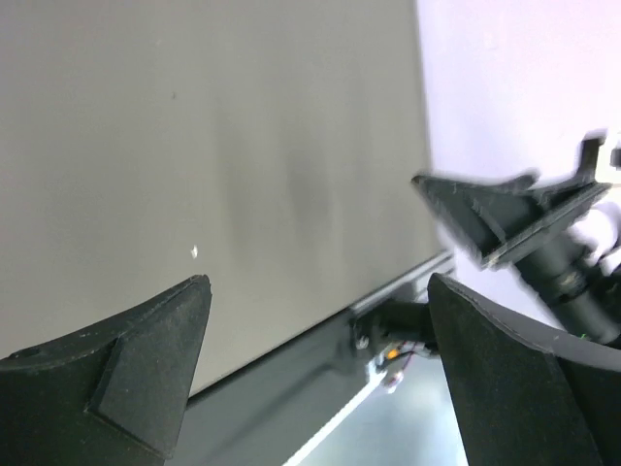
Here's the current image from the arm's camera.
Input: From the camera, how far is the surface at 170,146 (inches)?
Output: 12.2 inches
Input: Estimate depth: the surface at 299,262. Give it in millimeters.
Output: 432 millimeters
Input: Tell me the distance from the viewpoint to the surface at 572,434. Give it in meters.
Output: 0.064 meters
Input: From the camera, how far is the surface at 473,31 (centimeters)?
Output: 70.7 centimeters
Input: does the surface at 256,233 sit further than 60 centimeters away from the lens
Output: no
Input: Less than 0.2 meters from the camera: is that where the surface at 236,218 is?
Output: no
